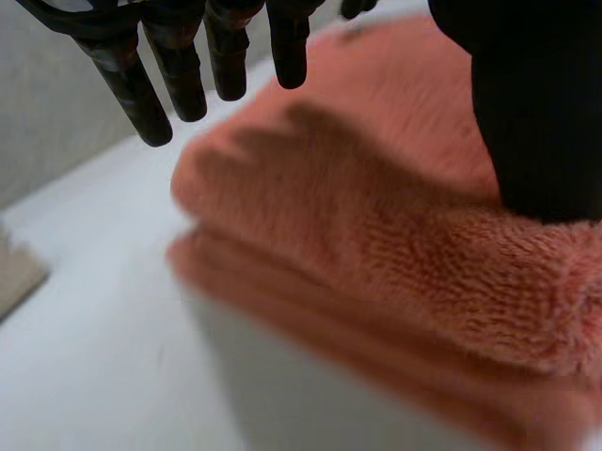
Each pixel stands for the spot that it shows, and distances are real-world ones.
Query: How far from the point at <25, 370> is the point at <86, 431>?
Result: The actual distance between the point at <86, 431> and the point at <25, 370> is close to 0.072m.
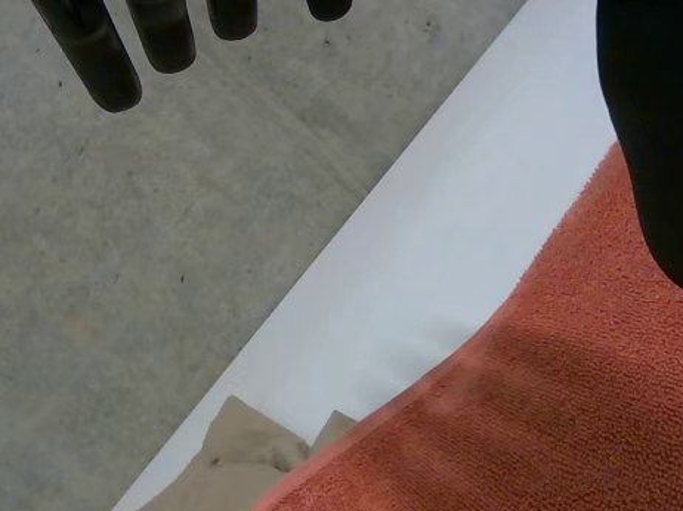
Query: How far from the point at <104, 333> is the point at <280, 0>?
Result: The actual distance between the point at <280, 0> and the point at <104, 333> is close to 0.407m.
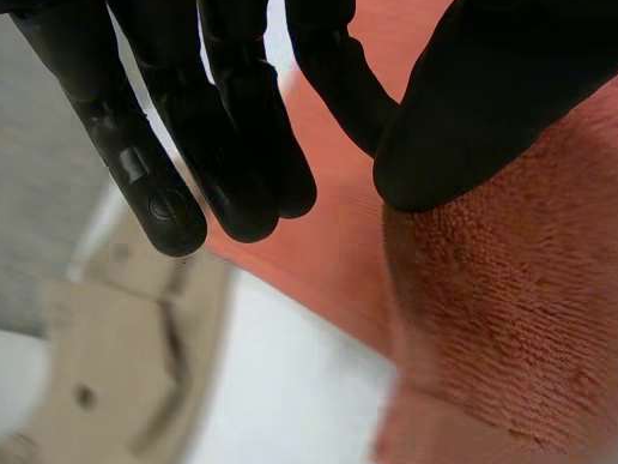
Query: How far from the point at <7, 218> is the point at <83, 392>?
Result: The actual distance between the point at <83, 392> and the point at <7, 218> is close to 0.400m.
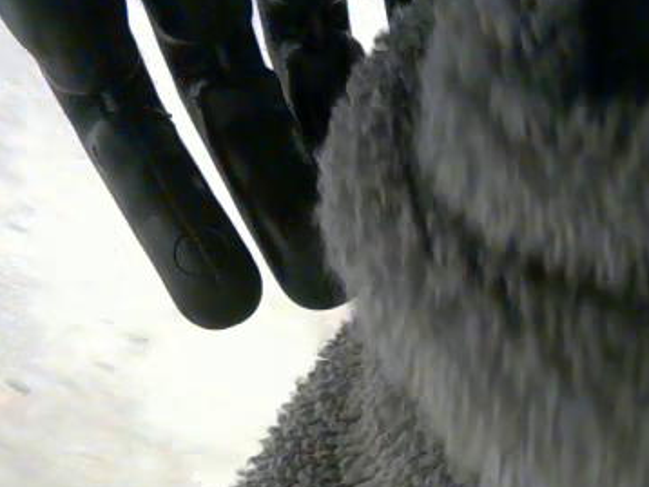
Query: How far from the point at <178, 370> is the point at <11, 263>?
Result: The actual distance between the point at <11, 263> and the point at <178, 370> is close to 0.185m.
